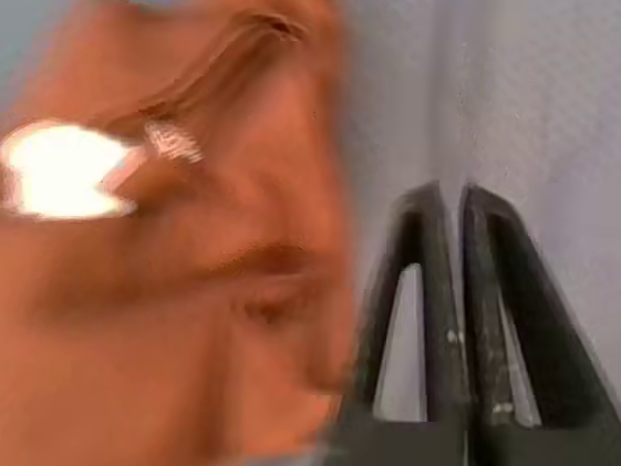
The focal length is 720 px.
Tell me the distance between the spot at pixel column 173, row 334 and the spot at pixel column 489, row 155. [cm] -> Estimated: 17.5 centimetres.
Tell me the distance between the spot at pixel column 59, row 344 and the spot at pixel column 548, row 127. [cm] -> Estimated: 24.7 centimetres.
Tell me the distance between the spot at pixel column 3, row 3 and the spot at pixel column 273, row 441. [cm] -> Estimated: 30.7 centimetres.
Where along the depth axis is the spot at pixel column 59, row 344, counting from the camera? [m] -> That's 0.302 metres.
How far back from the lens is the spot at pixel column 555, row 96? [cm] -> I'd estimate 35.1 centimetres.
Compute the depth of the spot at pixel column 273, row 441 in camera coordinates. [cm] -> 29.7 centimetres from the camera.
